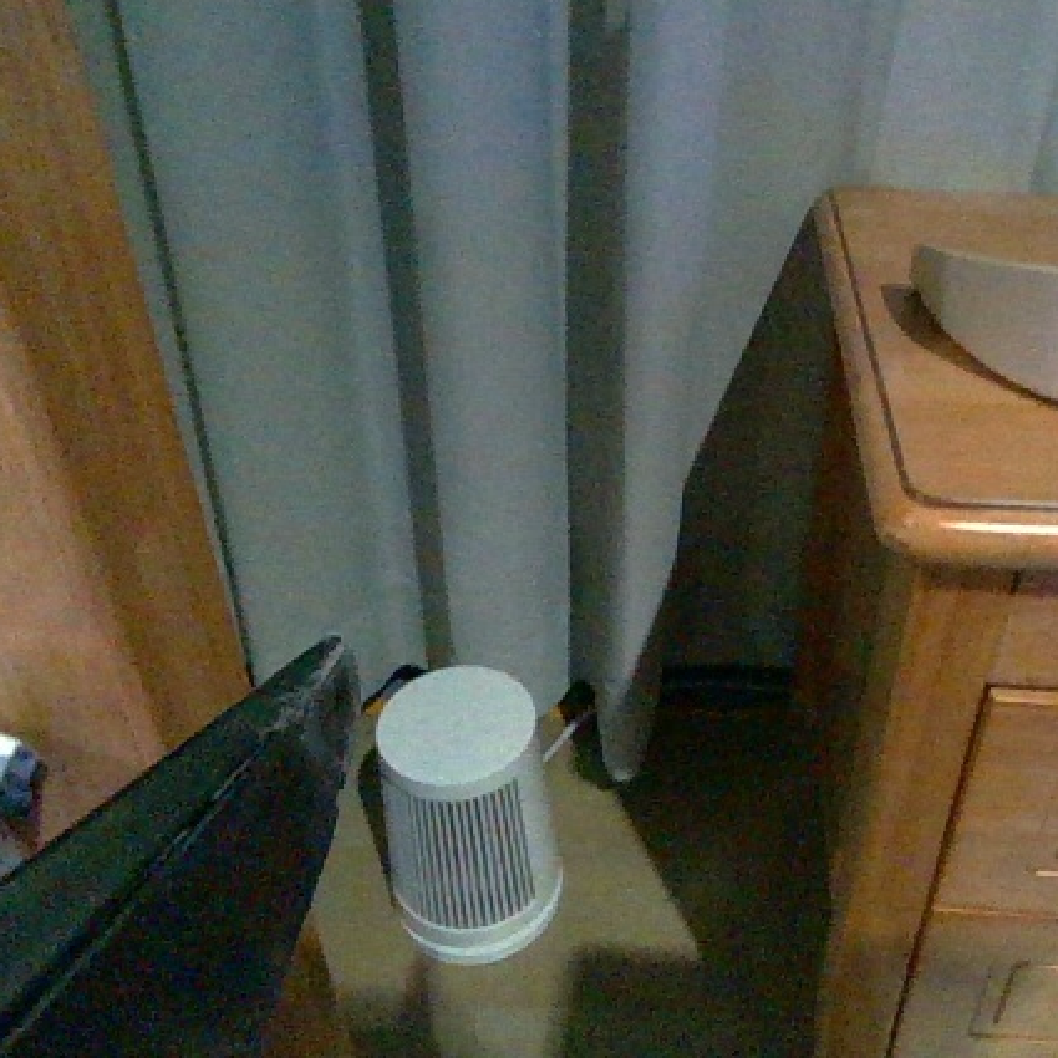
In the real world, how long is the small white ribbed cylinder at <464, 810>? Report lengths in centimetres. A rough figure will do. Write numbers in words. Twenty-three centimetres
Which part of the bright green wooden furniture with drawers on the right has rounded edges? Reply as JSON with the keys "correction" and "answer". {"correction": "The wooden furniture on the right is brown, not bright green.", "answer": "its top"}
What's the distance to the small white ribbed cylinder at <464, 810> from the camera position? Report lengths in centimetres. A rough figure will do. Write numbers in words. Seventy-three centimetres
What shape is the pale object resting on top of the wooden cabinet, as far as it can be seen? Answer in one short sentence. Its visible edge is curved, like part of a round shape.
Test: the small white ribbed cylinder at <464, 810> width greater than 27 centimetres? No
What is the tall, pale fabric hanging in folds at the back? A curtain
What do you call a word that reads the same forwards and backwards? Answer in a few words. A palindrome
